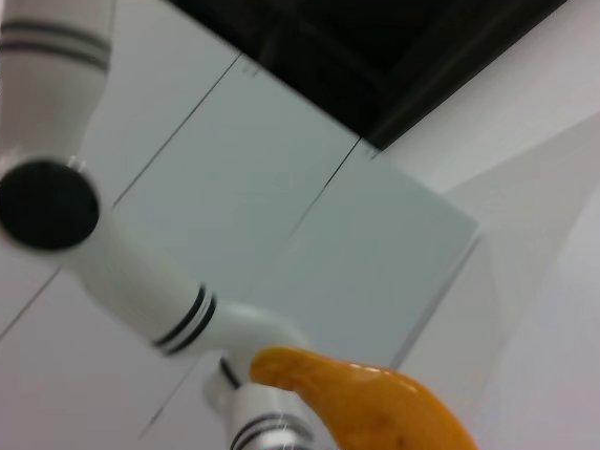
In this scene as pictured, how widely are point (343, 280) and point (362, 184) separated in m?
0.19

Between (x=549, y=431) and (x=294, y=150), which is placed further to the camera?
(x=294, y=150)

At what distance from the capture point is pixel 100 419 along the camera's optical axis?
1043mm

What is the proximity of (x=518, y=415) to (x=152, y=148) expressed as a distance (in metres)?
0.73

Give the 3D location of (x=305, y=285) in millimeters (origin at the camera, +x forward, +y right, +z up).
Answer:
(1137, 10, -109)

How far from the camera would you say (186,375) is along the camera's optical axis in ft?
3.53

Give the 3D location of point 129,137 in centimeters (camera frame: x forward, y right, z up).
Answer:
(112.7, -30.2, 15.4)

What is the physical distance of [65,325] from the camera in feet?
3.47

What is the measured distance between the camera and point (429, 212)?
1210 millimetres

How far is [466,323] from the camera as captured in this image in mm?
1032

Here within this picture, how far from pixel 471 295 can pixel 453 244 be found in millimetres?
151

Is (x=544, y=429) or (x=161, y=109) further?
(x=161, y=109)

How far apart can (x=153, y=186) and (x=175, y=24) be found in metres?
0.31

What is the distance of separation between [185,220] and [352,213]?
30.8 centimetres

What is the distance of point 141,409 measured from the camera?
1.06 meters

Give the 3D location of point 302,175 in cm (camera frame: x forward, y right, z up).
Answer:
(117.3, 0.5, 9.1)

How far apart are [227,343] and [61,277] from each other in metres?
0.71

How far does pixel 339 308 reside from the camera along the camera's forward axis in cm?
114.1

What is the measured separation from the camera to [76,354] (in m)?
1.05

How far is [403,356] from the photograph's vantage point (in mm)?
1143

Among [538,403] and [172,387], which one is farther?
[172,387]
